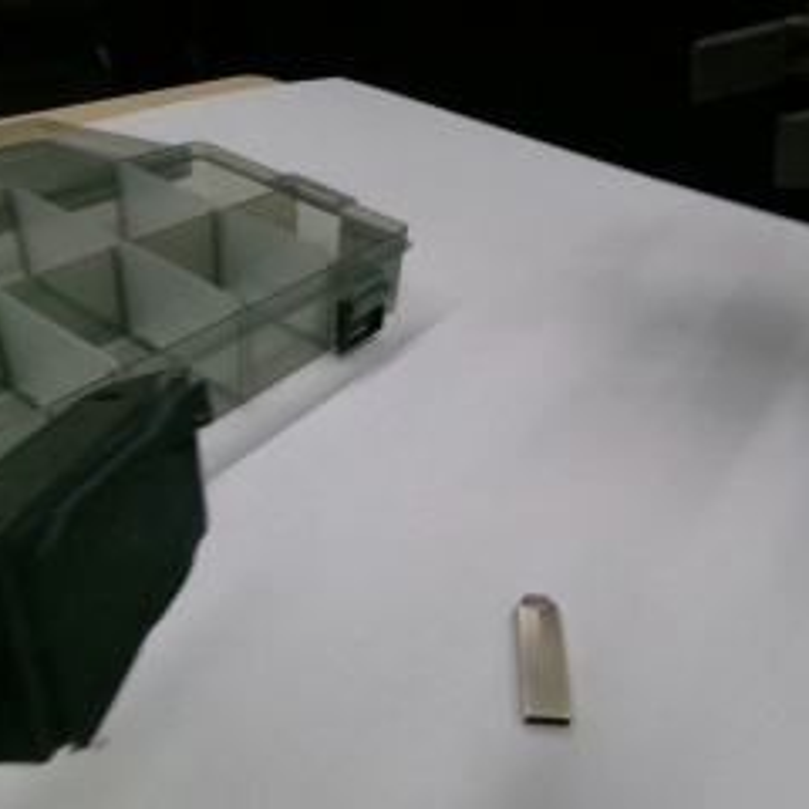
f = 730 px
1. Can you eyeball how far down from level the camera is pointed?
approximately 37°
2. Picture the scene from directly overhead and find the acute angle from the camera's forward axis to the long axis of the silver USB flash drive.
approximately 0°
